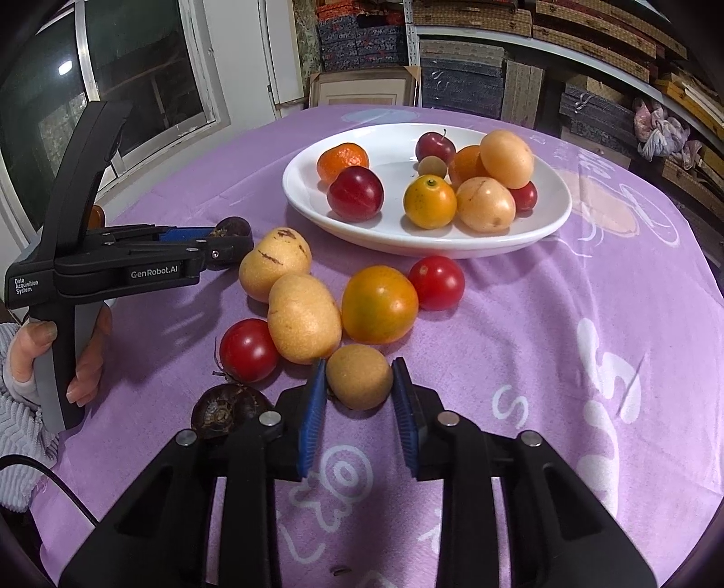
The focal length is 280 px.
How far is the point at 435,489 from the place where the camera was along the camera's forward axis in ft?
0.312

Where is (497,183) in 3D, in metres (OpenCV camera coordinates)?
(0.097, -0.079, 0.164)

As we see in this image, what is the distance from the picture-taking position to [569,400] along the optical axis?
0.345 ft

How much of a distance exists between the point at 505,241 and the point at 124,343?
0.280m

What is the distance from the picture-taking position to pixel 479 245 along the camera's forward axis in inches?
5.40

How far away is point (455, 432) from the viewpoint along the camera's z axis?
2.68 inches

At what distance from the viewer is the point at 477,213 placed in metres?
0.170

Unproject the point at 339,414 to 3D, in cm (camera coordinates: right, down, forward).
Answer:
(-0.9, 5.5, 12.4)

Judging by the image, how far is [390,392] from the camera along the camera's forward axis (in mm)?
126

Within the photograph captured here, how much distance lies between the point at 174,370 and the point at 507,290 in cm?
21.9

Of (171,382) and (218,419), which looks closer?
(218,419)

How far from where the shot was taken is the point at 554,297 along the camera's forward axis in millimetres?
144

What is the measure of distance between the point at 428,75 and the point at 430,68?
0.044 m

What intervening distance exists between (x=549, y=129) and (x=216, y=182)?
1357 mm

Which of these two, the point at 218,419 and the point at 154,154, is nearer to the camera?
the point at 218,419

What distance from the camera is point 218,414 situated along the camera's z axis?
0.105m

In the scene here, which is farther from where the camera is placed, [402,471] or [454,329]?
[454,329]

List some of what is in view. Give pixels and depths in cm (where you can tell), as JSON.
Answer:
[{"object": "small tan round fruit", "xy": [360, 376], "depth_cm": 11.1}, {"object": "window", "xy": [113, 68]}, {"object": "orange tomato", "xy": [378, 303], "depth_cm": 12.2}]
